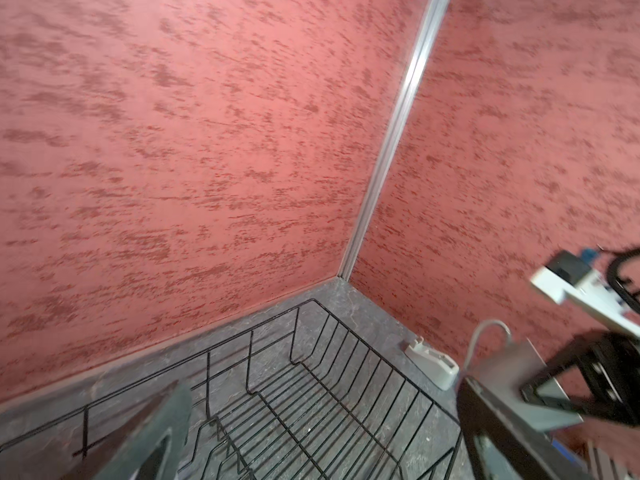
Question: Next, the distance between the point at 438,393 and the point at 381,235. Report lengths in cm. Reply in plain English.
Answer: The distance from the point at 438,393 to the point at 381,235 is 45.1 cm.

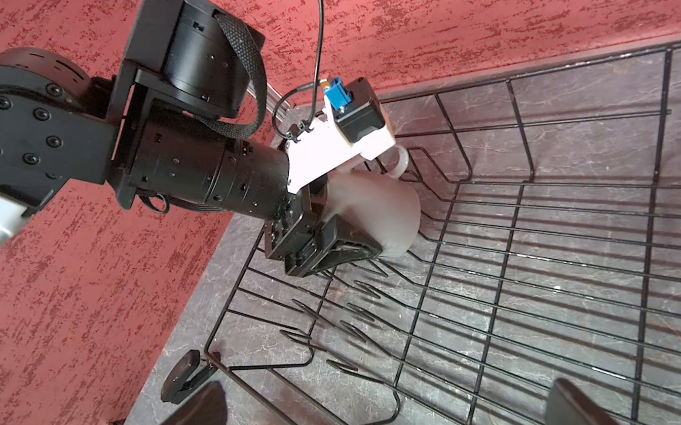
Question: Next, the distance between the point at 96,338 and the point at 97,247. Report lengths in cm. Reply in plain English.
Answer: The distance from the point at 96,338 to the point at 97,247 is 16.3 cm.

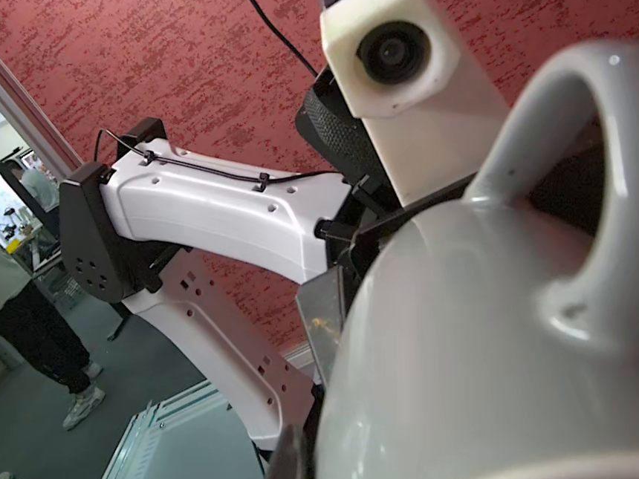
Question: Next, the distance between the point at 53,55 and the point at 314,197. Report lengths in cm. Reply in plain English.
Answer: The distance from the point at 53,55 to the point at 314,197 is 57.4 cm.

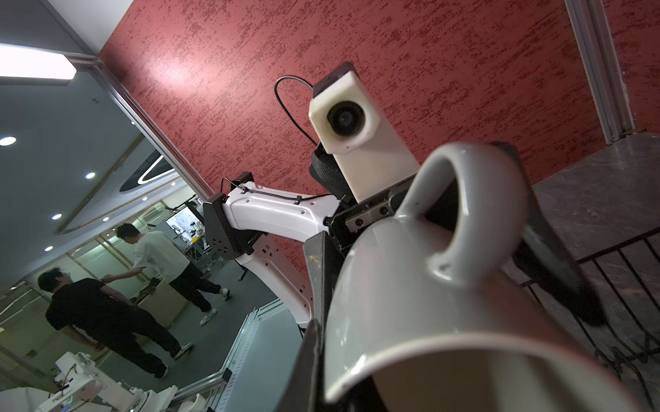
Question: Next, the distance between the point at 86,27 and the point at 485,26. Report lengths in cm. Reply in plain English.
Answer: The distance from the point at 86,27 to the point at 485,26 is 101.9 cm.

